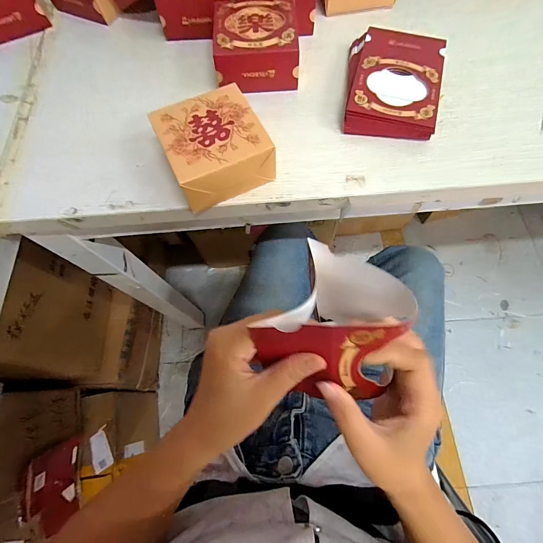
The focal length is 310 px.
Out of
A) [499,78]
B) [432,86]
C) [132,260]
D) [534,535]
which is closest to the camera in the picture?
[432,86]

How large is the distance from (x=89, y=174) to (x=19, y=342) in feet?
1.139

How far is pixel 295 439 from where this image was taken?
31.6 cm

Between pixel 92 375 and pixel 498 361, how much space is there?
3.687 feet

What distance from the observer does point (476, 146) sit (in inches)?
14.03

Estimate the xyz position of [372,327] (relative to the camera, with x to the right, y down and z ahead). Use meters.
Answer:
(0.060, 0.033, 0.181)

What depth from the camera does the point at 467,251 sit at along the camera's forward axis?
1.087m

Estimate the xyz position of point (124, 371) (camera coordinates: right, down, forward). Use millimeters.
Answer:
(-352, 241, 748)

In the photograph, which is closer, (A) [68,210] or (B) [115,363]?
(A) [68,210]

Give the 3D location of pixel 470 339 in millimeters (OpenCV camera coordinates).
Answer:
(637, 218, 979)

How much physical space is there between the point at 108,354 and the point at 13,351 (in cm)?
24.2

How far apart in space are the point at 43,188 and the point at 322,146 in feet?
1.082

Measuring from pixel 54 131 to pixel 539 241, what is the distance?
4.454ft

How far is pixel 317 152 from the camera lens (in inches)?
14.37

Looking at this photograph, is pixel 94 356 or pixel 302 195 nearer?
pixel 302 195

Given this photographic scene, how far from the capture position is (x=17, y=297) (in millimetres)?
512

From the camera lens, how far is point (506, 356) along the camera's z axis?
37.12 inches

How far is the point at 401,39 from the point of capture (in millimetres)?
391

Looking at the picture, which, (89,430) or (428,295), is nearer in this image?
(428,295)

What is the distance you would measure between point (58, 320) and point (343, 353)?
61.2 cm

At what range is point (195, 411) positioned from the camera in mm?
217

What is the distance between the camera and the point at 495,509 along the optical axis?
0.813 meters

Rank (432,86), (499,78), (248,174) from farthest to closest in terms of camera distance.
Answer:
(499,78) → (432,86) → (248,174)
